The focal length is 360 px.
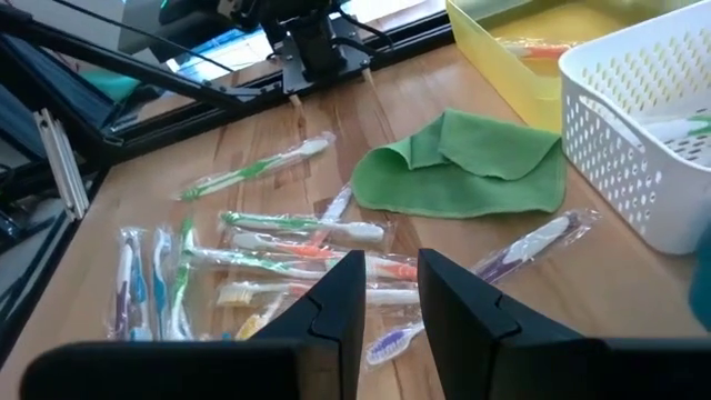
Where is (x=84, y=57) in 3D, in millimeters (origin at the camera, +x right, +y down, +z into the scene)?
(-335, -172, 431)

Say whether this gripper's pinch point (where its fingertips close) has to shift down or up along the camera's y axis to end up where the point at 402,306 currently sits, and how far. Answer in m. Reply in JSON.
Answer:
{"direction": "down", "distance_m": 0.057}

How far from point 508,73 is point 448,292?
1.066 ft

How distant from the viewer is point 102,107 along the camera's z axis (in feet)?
8.609

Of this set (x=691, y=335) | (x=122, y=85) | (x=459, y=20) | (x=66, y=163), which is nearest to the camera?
(x=691, y=335)

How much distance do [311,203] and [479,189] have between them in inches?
6.23

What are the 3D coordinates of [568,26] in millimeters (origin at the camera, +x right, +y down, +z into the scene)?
(251, -212, 436)

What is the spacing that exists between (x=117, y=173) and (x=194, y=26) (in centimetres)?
39.6

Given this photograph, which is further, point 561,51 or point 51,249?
point 51,249

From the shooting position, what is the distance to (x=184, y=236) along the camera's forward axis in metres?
0.373

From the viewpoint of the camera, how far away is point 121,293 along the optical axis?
33.2 cm

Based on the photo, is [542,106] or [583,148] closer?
[583,148]

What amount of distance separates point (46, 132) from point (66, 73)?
2.796 m

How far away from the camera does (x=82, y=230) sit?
44.1cm

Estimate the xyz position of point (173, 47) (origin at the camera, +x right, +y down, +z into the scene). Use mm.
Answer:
(-399, -322, 756)

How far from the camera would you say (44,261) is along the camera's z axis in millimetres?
416

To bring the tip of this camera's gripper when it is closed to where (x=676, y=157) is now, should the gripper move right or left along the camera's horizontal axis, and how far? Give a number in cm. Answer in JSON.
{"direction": "right", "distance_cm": 14.6}

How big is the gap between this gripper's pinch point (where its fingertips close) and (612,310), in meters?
0.184

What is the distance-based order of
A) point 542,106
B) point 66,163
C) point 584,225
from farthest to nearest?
point 66,163, point 542,106, point 584,225

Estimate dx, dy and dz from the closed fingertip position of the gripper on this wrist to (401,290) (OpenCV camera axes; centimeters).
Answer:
(1.7, 4.6, 14.8)

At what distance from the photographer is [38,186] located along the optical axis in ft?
1.798

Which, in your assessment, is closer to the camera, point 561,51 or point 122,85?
point 561,51

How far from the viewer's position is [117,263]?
0.378 m

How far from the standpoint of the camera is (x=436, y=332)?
8.7cm

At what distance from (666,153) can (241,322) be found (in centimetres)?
29.6

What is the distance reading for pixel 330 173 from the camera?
1.249 ft

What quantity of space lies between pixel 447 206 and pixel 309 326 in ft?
0.844
